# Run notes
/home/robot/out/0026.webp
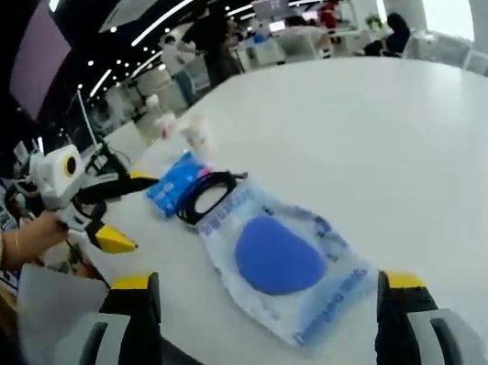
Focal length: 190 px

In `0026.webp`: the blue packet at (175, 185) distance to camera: 36.1 centimetres
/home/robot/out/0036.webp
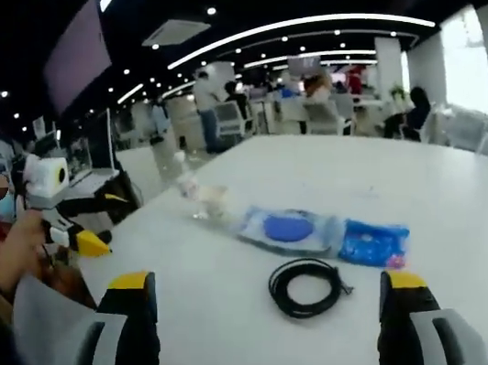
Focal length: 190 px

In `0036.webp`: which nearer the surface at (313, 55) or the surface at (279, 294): the surface at (279, 294)
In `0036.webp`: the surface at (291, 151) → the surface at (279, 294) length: 68.4 centimetres
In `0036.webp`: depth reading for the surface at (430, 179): 40.6 centimetres
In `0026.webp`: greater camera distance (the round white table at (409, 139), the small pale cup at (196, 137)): the small pale cup
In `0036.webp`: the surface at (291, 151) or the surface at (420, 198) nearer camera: the surface at (420, 198)
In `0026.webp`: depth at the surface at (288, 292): 16.1 centimetres
